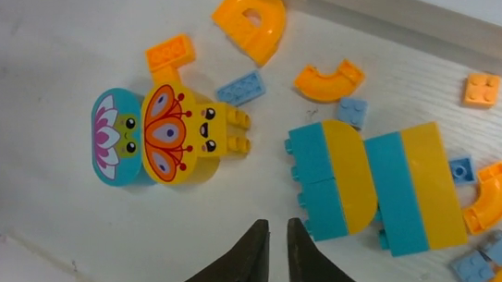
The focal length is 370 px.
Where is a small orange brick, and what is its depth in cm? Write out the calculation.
Position in the image: (481, 93)
Edge pixels: (479, 106), (484, 74)
Size in the image = √((484 − 479)² + (106 − 74)²) = 32 px
Real size ≈ 1.8 cm
Distance from the camera = focal length × real size ÷ size in the image = 370 × 1.8 ÷ 32 = 20.8 cm
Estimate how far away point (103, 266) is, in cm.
27.0
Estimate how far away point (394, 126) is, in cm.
21.8
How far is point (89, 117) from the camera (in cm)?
27.3
